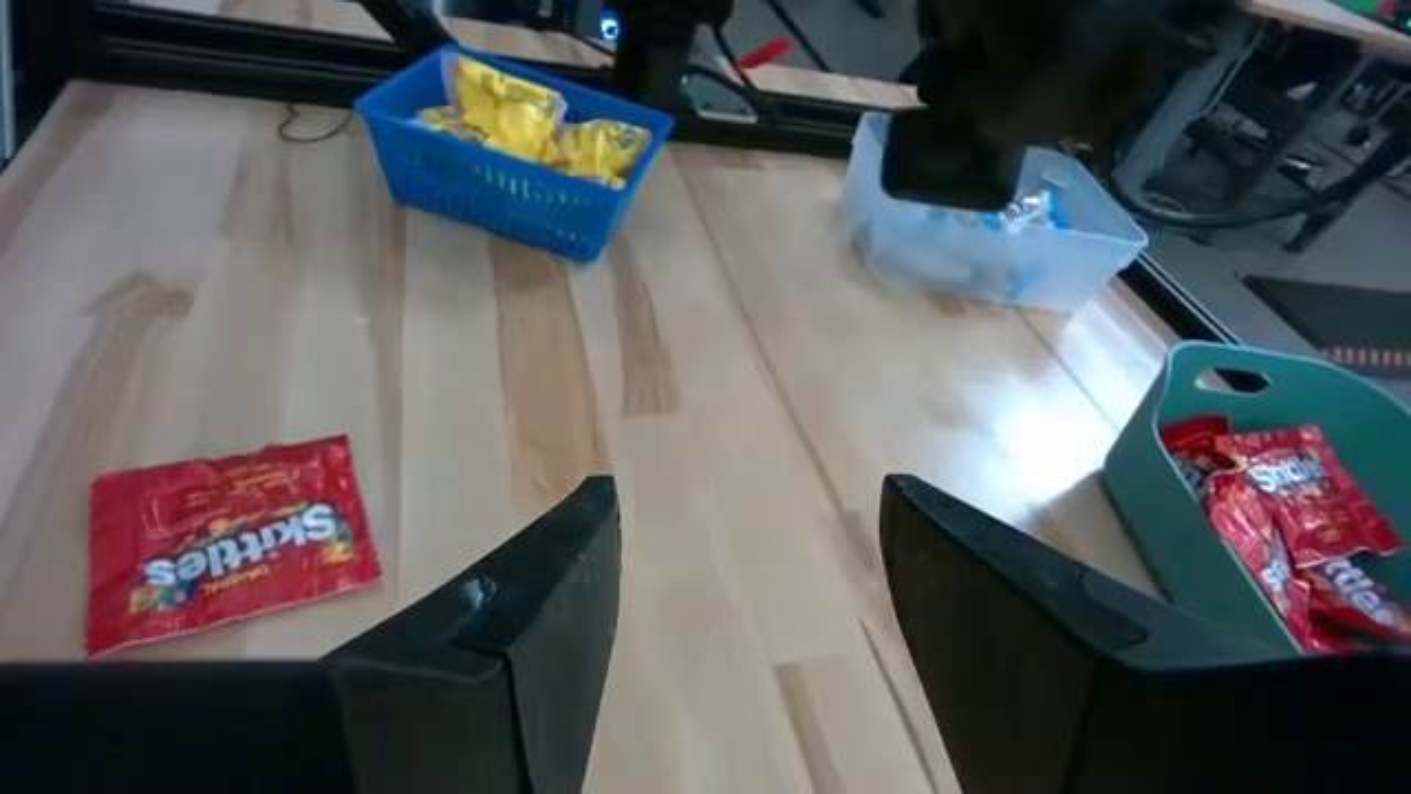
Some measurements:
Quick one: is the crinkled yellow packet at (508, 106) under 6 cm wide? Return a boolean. true
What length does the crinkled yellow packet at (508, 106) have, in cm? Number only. 6.0
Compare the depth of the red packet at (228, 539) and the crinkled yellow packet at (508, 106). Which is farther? crinkled yellow packet
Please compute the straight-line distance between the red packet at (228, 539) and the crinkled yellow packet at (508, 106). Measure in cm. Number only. 25.9
